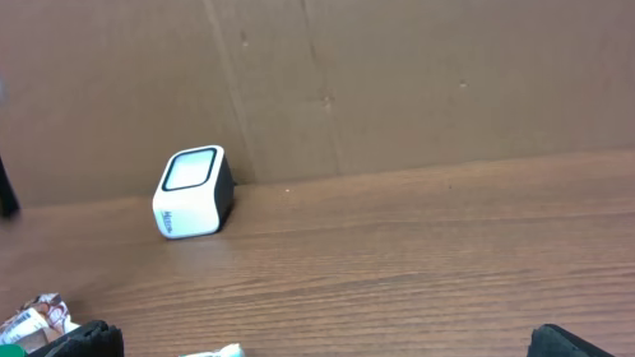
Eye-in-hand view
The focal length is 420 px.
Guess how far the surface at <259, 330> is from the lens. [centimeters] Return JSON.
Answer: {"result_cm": 36.9}
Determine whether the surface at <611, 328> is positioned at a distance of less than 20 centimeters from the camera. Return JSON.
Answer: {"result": false}
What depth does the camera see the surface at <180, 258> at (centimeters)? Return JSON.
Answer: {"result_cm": 52.5}
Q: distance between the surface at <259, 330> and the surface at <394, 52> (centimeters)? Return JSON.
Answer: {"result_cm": 38.7}
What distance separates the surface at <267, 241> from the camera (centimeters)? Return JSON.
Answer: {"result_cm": 51.3}
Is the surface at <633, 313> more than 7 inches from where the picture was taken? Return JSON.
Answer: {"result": true}
